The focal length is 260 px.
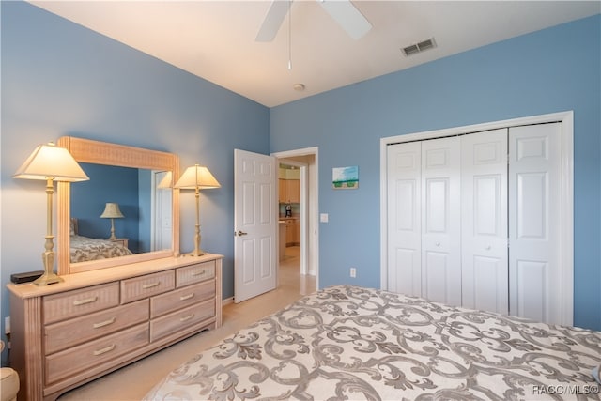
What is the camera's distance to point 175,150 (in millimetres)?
2891

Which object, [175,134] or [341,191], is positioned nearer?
[175,134]

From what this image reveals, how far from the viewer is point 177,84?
2.90 m

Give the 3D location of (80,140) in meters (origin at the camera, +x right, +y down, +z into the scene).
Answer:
(-1.78, -0.49, 2.14)

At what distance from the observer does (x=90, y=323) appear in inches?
72.8

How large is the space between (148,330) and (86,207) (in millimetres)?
1152

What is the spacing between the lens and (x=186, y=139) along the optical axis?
9.84 ft

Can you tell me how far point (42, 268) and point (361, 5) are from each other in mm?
3134

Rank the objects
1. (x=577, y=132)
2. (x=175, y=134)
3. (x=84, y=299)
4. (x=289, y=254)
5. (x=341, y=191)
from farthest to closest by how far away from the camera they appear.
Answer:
1. (x=289, y=254)
2. (x=341, y=191)
3. (x=175, y=134)
4. (x=577, y=132)
5. (x=84, y=299)

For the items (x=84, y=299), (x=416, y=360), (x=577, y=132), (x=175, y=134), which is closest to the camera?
(x=416, y=360)

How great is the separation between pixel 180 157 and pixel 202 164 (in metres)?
0.28

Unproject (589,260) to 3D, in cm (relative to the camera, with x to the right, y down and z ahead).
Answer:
(233, 48, 213)

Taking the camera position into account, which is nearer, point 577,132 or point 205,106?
point 577,132

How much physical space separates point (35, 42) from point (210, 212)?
2045 millimetres

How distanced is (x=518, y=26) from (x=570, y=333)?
2.42 meters

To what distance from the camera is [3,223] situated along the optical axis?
184 centimetres

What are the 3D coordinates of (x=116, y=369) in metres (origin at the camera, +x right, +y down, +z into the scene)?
(-1.41, 1.30, 2.03)

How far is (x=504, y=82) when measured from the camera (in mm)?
2465

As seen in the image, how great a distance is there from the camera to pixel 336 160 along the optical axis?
3.48 m

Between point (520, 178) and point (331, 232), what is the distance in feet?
6.68

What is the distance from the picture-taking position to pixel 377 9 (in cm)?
206

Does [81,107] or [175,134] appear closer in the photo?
[81,107]

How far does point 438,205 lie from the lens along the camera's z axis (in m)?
2.83
